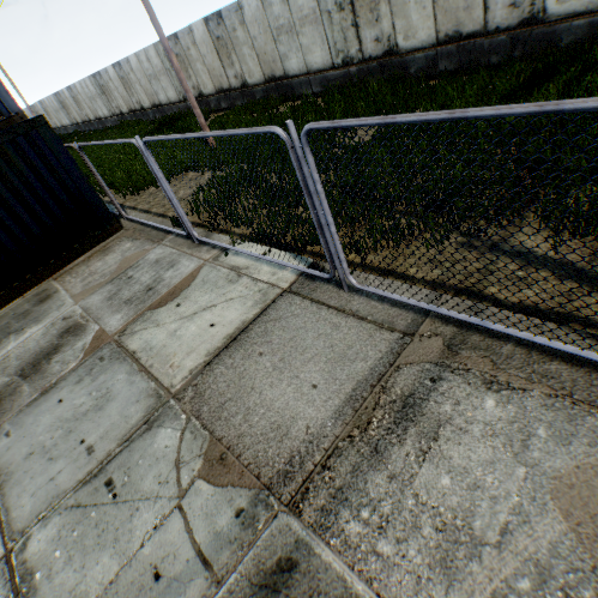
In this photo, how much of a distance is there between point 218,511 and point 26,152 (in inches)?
328

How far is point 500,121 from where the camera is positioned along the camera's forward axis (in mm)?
6614

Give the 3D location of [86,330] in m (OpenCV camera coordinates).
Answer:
(-3.58, 0.50, 6.32)

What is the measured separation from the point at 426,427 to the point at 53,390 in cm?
499

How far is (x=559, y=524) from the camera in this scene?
8.64ft

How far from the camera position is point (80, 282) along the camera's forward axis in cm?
788

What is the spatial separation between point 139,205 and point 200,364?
8181 millimetres

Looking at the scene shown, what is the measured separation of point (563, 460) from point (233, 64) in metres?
17.4

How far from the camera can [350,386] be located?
3.87 metres

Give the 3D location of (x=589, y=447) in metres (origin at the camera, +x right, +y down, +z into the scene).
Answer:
(2.02, 1.02, 2.89)

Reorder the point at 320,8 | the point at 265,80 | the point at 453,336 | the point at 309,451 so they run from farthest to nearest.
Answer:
1. the point at 265,80
2. the point at 320,8
3. the point at 453,336
4. the point at 309,451

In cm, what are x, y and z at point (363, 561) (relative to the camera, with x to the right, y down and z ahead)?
(43, 178, 280)

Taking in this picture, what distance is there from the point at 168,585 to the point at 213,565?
1.26ft

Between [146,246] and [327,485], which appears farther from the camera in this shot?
[146,246]

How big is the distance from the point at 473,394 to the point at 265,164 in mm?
7917

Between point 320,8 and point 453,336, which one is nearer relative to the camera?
point 453,336

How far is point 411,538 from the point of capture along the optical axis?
9.23 feet

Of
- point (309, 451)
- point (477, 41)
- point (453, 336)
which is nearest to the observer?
point (309, 451)

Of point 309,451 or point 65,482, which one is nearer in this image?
point 309,451

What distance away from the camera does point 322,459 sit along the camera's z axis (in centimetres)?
342

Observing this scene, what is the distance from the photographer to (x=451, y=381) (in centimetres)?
358

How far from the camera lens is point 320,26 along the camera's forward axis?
11844mm

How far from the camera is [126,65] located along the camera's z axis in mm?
21058
